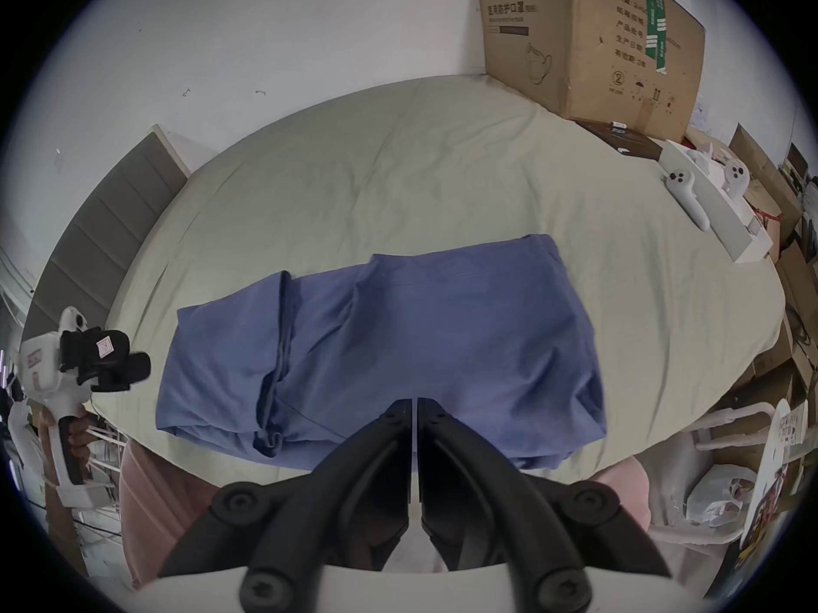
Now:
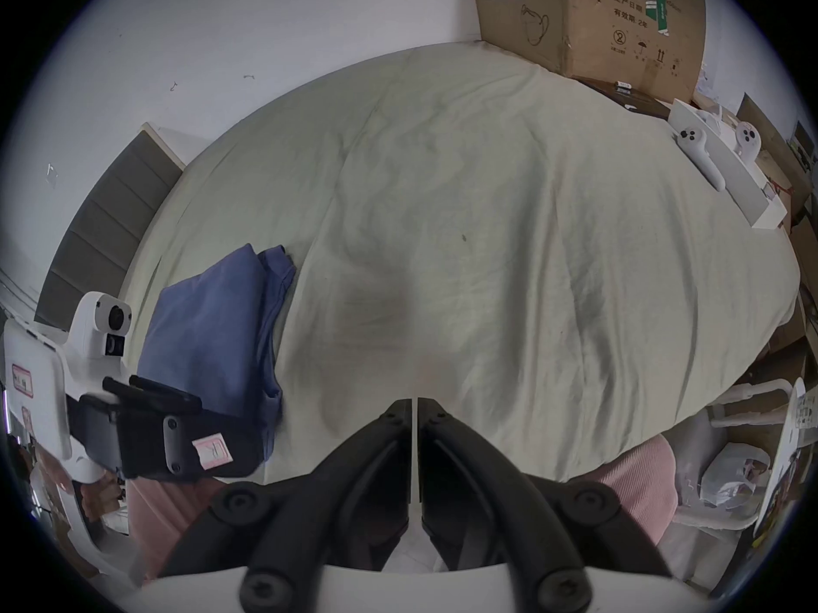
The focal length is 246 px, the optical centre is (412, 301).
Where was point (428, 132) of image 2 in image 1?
[434, 176]
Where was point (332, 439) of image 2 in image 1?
hidden
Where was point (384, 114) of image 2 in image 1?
[393, 152]
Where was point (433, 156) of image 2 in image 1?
[439, 201]
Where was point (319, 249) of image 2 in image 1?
[333, 281]
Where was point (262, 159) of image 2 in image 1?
[273, 183]
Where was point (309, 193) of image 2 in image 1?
[322, 226]
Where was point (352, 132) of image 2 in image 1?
[363, 168]
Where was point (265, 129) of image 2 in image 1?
[276, 151]
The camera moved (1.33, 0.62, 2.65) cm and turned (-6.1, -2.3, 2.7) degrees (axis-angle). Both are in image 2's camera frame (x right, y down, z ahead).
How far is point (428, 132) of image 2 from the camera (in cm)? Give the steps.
Same point in image 1: (434, 176)
Lens distortion: too large to triangulate
Estimated depth ~ 25.5 cm
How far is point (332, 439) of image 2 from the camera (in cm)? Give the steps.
Same point in image 1: hidden, so can't triangulate
Estimated depth ~ 14.2 cm
